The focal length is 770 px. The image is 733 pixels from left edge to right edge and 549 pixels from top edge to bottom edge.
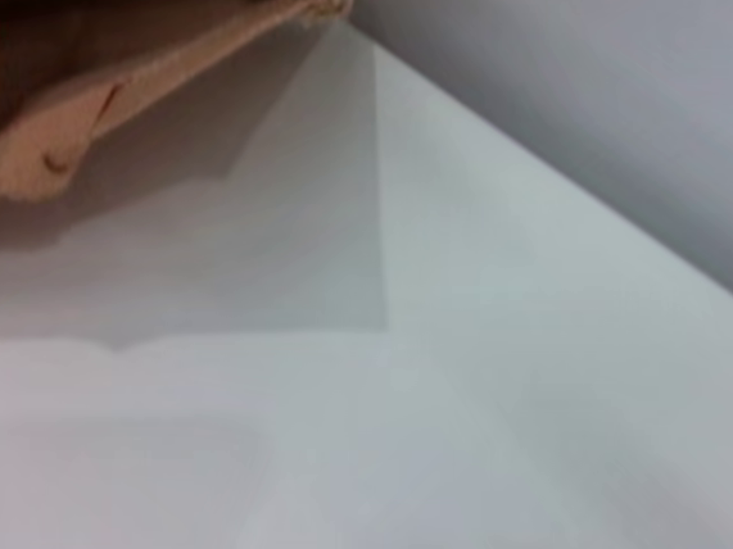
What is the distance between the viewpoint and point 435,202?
1.246 ft

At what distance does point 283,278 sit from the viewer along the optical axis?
1.138 feet

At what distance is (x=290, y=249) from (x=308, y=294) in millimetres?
25

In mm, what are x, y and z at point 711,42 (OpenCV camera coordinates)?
(155, -104, 352)

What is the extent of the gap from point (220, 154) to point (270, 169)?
1.10 inches

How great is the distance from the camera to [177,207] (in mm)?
367

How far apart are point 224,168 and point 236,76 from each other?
0.077 metres

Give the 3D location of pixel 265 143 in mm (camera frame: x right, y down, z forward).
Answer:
(-52, -67, 397)

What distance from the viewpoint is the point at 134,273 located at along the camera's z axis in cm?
34.5

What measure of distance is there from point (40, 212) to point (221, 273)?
0.301 ft

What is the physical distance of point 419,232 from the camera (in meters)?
0.367

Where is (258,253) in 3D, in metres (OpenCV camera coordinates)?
(-0.049, -0.010, 0.353)

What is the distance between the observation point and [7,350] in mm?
317

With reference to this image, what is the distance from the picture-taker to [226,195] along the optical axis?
37.2 centimetres

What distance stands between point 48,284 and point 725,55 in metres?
0.316

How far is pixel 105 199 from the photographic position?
0.370 meters

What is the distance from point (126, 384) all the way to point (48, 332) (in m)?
0.042

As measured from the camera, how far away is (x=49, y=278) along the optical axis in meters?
0.341
